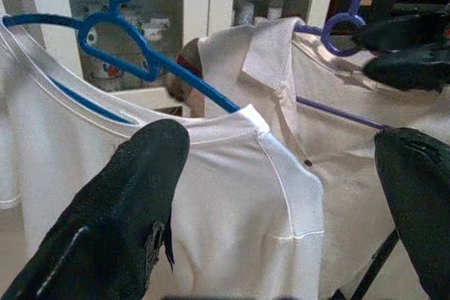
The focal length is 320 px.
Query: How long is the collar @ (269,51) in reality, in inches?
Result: 2.9 inches
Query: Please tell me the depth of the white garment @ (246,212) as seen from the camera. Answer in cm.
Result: 27.4 centimeters
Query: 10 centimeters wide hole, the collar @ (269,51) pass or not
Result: yep
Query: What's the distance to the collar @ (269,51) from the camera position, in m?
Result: 0.344 meters
